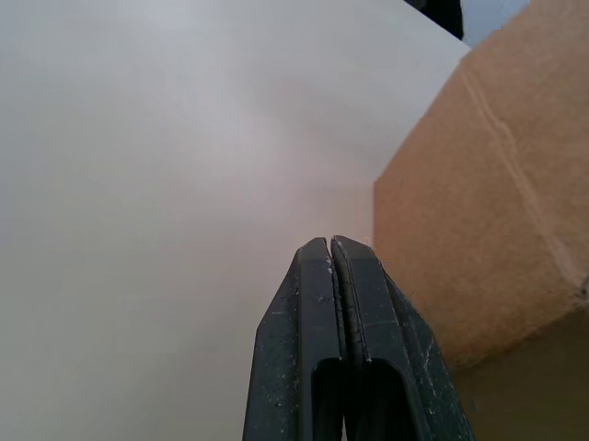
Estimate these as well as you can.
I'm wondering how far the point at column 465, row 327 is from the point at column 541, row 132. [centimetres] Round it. 5 centimetres
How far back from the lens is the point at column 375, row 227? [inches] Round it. 6 inches
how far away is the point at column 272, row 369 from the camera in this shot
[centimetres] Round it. 6 centimetres
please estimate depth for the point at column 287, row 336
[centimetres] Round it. 6 centimetres
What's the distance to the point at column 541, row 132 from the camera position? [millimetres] 78 millimetres
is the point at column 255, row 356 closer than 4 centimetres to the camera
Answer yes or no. No
